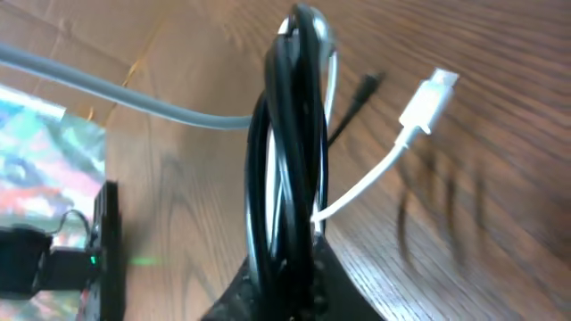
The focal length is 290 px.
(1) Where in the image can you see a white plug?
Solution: (430, 101)
